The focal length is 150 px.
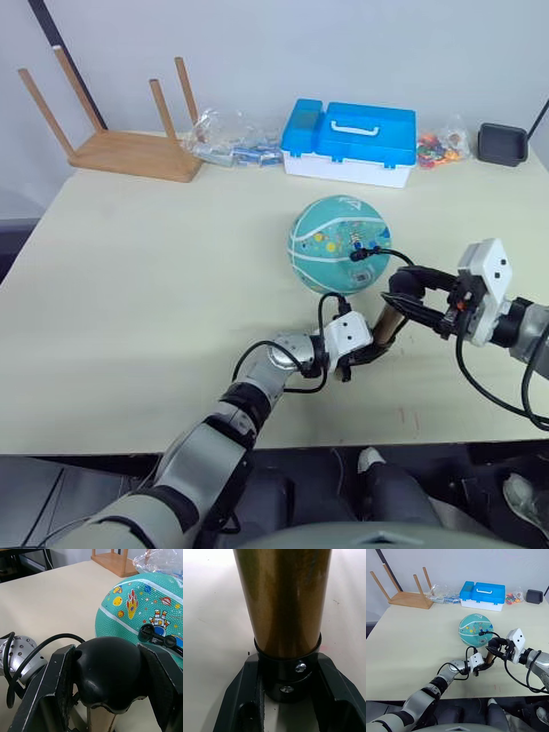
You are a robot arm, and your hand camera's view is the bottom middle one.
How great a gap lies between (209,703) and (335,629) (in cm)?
10.7

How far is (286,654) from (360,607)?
11.6 centimetres

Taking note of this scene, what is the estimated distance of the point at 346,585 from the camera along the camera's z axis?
0.165m

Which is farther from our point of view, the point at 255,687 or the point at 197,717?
the point at 197,717

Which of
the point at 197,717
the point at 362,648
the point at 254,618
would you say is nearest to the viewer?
the point at 254,618

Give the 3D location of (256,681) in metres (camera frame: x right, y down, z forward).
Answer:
(-0.008, 0.017, 0.063)

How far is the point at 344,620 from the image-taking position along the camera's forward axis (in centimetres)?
13.1

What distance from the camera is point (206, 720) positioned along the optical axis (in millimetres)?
83

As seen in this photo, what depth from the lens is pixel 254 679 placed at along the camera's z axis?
0.064 m

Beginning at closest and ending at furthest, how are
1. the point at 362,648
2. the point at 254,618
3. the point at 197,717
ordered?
the point at 254,618
the point at 197,717
the point at 362,648

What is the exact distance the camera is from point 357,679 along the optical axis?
0.315ft

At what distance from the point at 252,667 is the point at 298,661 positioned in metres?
0.022

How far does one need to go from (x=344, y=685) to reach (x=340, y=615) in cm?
8.9

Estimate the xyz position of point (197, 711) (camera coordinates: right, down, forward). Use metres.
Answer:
(-0.045, 0.042, 0.086)

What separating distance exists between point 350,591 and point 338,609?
34 millimetres

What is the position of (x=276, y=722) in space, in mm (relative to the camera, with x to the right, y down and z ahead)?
(1, 45, 83)

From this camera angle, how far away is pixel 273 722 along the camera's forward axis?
3.27 inches

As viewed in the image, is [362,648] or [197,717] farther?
[362,648]

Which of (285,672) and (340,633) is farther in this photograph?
(340,633)

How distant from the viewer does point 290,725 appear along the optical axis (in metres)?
0.082

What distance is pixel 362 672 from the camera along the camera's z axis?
0.325 feet

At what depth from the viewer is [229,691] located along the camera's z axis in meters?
0.063

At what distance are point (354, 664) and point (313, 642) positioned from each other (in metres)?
0.059
